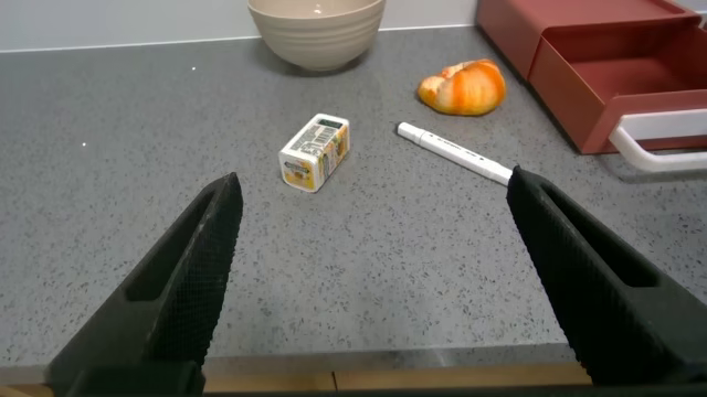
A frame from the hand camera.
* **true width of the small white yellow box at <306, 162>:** 52 millimetres.
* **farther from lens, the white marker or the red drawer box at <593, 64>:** The red drawer box.
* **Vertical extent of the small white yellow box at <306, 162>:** 43 millimetres.
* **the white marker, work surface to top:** 15 millimetres.
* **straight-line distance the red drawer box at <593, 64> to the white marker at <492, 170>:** 290 millimetres.
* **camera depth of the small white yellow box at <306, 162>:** 331 millimetres.
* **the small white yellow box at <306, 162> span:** 85 millimetres.
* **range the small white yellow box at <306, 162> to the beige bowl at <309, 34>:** 208 millimetres.
